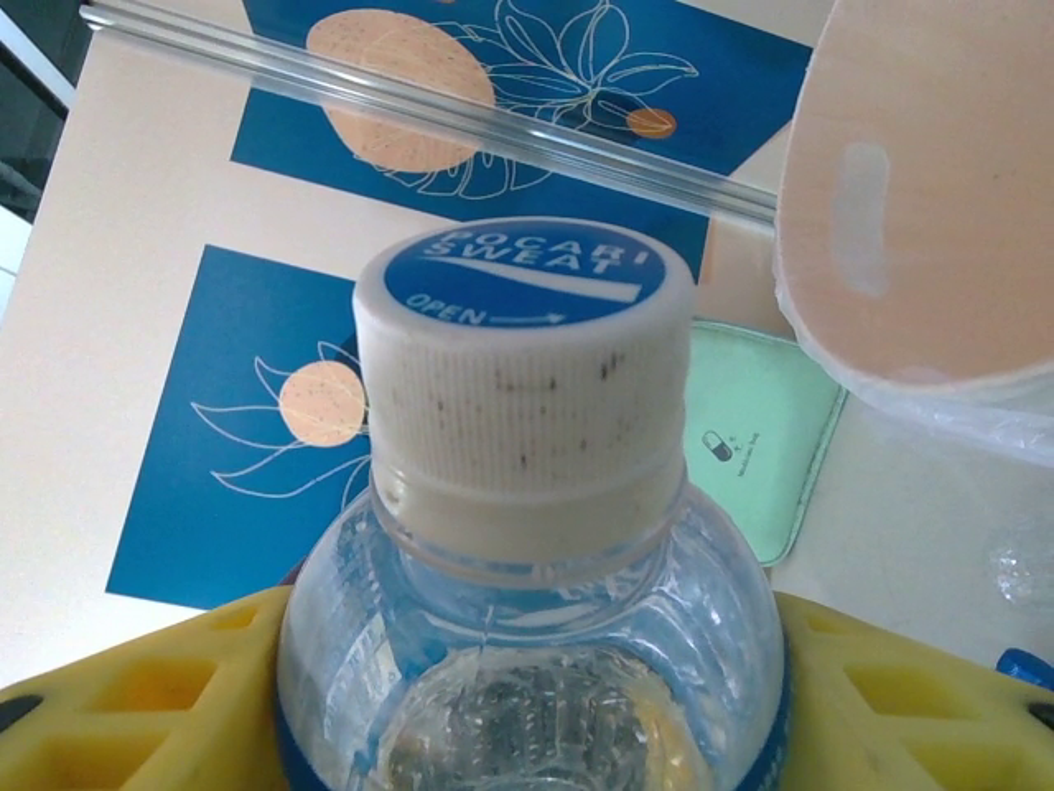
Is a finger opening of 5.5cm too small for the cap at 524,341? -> No.
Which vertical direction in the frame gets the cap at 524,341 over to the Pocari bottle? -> down
